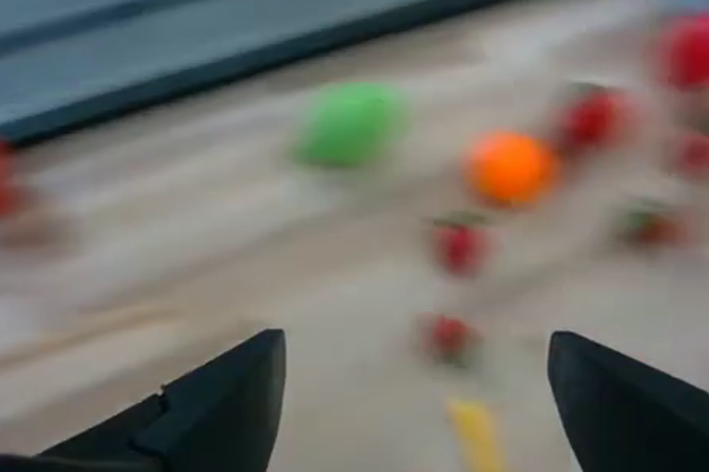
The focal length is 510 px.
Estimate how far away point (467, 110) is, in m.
0.406
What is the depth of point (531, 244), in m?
0.366
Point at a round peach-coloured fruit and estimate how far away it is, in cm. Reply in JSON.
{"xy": [514, 162], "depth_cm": 35.2}
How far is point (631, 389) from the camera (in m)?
0.078
